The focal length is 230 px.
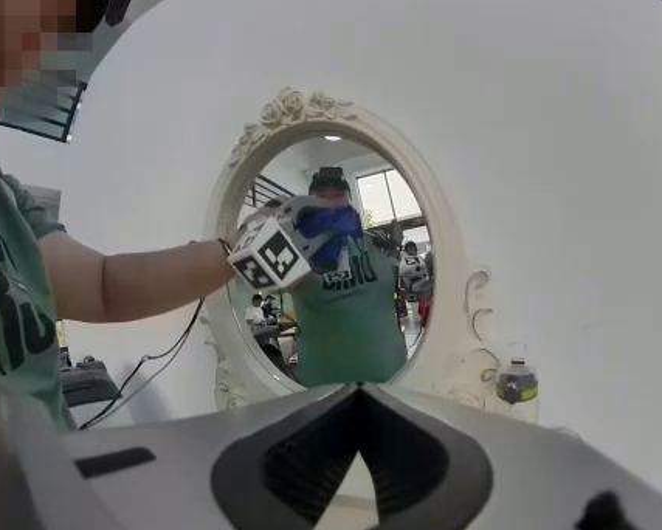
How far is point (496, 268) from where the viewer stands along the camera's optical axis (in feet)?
1.03

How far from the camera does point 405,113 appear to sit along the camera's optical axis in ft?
1.17

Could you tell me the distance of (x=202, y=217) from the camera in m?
0.51

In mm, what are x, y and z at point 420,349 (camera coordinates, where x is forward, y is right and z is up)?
(355, 146, -140)

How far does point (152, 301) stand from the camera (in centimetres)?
31.1

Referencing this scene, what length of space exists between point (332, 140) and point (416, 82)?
19.6 centimetres

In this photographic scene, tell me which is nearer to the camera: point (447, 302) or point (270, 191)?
point (447, 302)

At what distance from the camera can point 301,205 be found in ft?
1.23

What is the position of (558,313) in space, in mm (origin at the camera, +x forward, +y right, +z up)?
(279, 373, -80)

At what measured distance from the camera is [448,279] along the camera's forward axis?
1.106 ft

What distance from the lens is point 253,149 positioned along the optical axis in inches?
18.26

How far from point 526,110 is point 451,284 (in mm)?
349

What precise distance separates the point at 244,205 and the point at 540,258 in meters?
0.59

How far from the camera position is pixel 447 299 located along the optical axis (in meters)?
0.34

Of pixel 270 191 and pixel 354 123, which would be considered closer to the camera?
pixel 354 123

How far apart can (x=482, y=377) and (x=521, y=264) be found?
7.93 inches

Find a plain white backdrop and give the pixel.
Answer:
[588,152]

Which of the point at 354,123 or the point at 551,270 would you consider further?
the point at 354,123

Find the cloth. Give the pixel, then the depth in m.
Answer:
(323, 228), 0.400 m
